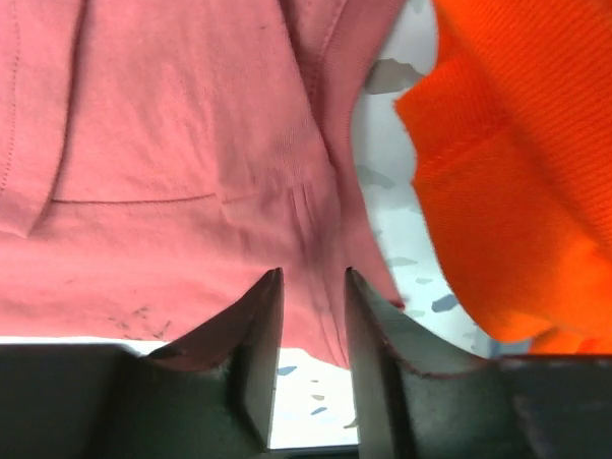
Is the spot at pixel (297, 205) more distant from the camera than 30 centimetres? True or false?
false
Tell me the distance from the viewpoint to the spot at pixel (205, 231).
16.3 centimetres
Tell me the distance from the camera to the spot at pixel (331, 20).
12.0 centimetres
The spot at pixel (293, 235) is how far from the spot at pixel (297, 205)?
1.3 centimetres
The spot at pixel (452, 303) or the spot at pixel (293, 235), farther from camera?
the spot at pixel (452, 303)
